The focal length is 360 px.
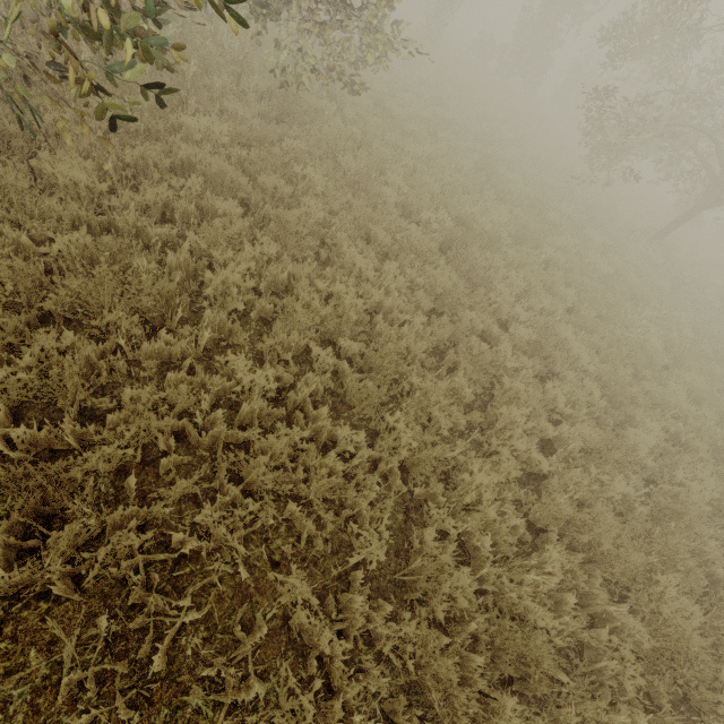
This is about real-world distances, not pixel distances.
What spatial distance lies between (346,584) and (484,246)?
7.34m

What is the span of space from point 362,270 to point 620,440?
4797 millimetres

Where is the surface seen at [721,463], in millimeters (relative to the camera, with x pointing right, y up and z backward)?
(6608, -1863, -6660)

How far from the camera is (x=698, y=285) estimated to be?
13867 mm

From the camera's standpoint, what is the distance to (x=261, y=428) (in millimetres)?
3830

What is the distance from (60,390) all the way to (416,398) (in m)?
3.54

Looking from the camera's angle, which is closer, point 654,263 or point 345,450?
point 345,450

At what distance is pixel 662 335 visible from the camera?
9.34 m

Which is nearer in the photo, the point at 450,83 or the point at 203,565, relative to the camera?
the point at 203,565

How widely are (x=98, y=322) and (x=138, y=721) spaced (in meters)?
3.09

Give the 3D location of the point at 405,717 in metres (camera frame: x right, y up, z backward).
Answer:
(0.32, -2.60, -2.64)

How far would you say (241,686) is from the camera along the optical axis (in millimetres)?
2531

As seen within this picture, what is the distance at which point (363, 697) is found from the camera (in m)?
2.86

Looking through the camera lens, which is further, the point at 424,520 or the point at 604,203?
the point at 604,203

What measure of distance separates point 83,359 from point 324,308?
8.50 ft

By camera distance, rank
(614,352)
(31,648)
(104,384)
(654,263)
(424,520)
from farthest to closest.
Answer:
(654,263) > (614,352) > (424,520) > (104,384) > (31,648)

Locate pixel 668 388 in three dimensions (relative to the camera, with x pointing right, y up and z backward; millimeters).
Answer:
(6211, -540, -7348)

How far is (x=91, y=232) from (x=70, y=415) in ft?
8.38

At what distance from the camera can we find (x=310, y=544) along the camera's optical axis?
3355mm

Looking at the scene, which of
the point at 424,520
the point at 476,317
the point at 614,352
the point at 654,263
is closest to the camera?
the point at 424,520

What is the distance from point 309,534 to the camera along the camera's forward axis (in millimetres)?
3389

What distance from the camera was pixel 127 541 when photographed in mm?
2631

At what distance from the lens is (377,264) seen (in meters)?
6.24
